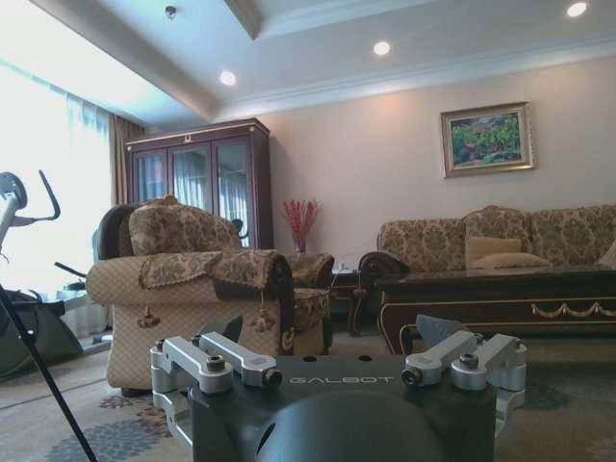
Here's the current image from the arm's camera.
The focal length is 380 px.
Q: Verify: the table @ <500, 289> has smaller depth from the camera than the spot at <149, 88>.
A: Yes
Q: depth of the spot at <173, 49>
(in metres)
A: 3.22m
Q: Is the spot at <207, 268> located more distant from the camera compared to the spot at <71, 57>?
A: No
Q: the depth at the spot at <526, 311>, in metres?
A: 1.51m
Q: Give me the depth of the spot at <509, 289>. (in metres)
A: 1.51m
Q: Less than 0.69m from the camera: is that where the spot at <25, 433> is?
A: No
